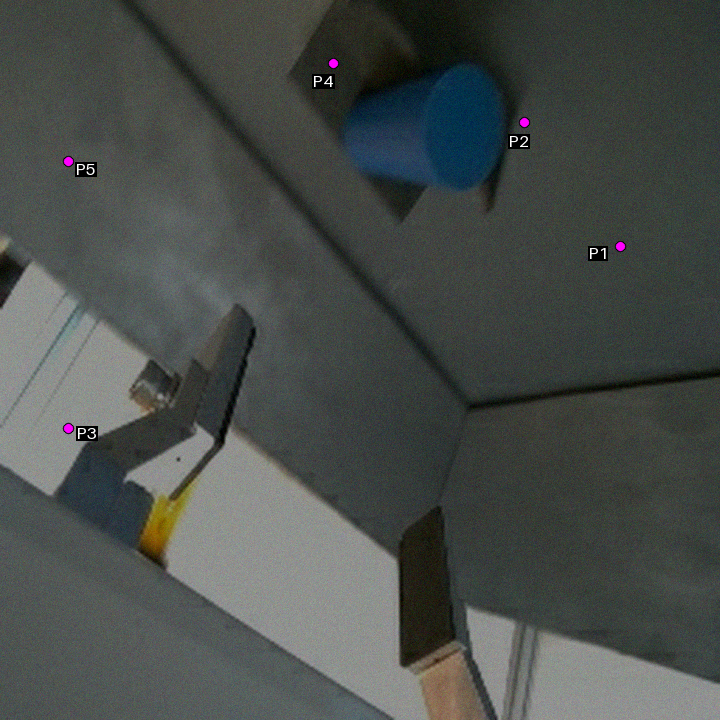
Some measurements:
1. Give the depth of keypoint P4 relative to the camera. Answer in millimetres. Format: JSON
{"estimate_mm": 311}
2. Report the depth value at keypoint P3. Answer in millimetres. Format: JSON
{"estimate_mm": 504}
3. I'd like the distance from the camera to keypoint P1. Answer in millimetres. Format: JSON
{"estimate_mm": 336}
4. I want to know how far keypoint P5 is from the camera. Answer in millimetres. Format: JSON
{"estimate_mm": 396}
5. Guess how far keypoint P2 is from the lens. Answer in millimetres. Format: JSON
{"estimate_mm": 303}
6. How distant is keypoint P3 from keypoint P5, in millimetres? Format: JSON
{"estimate_mm": 235}
